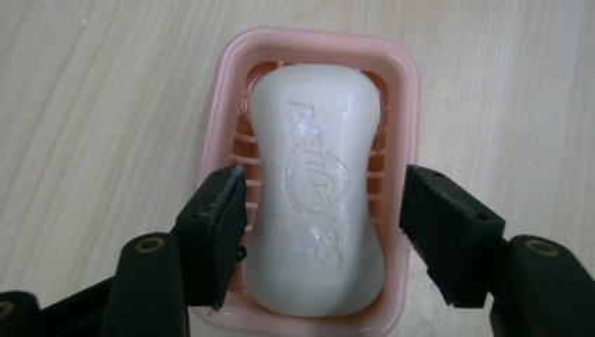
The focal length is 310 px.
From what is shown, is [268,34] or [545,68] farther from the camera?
[545,68]

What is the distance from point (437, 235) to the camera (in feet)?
0.26

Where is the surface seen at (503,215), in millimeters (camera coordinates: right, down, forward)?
(99, 23, 146)

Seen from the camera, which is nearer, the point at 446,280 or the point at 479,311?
the point at 446,280

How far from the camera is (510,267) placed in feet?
0.21

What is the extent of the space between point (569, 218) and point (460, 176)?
5.4cm

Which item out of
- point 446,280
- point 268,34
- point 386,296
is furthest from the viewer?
point 268,34

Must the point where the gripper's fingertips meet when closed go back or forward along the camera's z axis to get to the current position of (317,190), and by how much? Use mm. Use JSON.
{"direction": "back", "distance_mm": 27}

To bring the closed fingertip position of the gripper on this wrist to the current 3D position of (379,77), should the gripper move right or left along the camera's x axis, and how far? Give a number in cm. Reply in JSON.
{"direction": "right", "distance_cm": 2.6}

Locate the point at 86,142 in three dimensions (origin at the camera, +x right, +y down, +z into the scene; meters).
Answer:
(-0.110, -0.014, 0.157)

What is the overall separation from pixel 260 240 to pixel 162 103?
109 mm

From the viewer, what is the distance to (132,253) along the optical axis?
2.42 inches

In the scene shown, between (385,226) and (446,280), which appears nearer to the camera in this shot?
(446,280)

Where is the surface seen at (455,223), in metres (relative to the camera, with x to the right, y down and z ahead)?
(0.037, 0.013, 0.071)

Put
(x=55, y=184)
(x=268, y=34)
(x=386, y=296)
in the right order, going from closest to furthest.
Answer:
1. (x=386, y=296)
2. (x=268, y=34)
3. (x=55, y=184)

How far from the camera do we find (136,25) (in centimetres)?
16.7

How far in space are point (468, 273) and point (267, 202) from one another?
0.175 feet

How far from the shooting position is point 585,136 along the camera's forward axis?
151mm

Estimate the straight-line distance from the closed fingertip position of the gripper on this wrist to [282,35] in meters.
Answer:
0.07

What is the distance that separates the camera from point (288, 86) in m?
0.09

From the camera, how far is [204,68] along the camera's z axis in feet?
0.53

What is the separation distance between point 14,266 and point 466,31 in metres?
0.26

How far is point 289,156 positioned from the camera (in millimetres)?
88

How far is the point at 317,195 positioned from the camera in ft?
0.28

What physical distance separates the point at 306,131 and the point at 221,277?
0.148 feet

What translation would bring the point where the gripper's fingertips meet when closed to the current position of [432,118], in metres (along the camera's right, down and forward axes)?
(0.059, -0.033, 0.041)

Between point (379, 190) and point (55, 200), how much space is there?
6.24 inches
